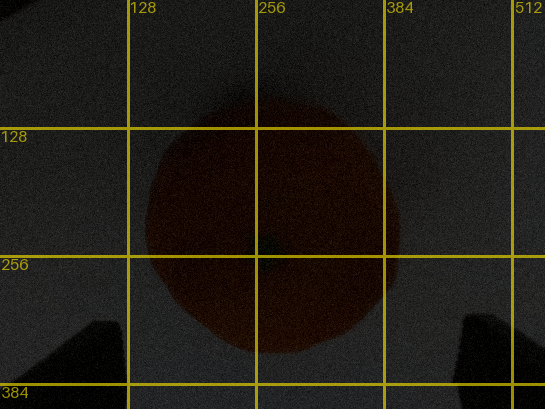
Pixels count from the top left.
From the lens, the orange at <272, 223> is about 12.8 cm away.
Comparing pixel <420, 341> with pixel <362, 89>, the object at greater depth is pixel <420, 341>.
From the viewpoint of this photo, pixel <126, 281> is 19.6 cm away.
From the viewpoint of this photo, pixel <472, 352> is 11.4 cm away.
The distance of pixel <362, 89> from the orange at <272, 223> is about 6.4 cm.
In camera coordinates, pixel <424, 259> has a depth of 18.2 cm.
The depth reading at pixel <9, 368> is 21.3 cm.
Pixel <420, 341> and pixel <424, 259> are 3.3 cm apart.
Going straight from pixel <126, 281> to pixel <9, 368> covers 6.7 cm.
